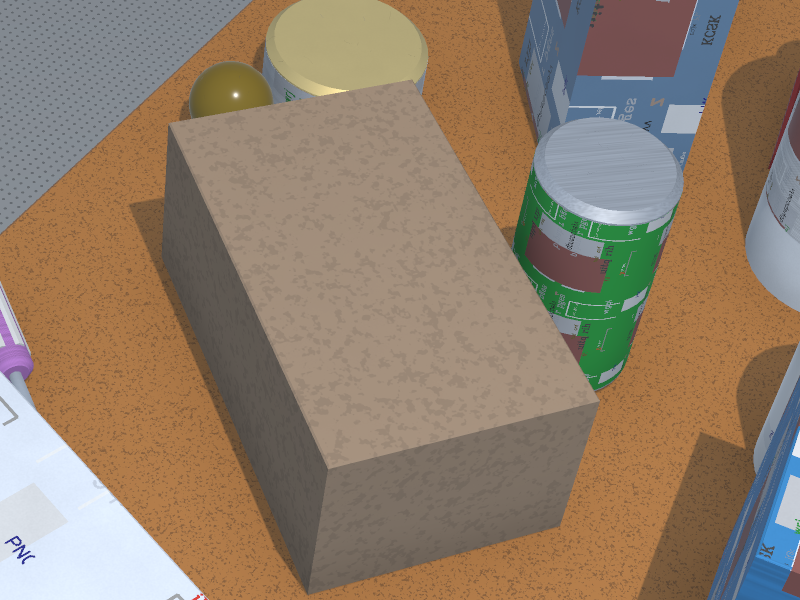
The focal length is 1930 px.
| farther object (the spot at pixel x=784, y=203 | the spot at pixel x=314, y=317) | The spot at pixel x=784, y=203 |
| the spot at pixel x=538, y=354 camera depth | 31.5 inches |
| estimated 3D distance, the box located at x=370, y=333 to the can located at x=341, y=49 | 9.7 inches |
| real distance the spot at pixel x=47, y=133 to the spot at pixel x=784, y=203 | 51.5 inches |
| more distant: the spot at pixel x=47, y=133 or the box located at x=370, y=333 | The spot at pixel x=47, y=133 |
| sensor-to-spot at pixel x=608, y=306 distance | 33.7 inches |
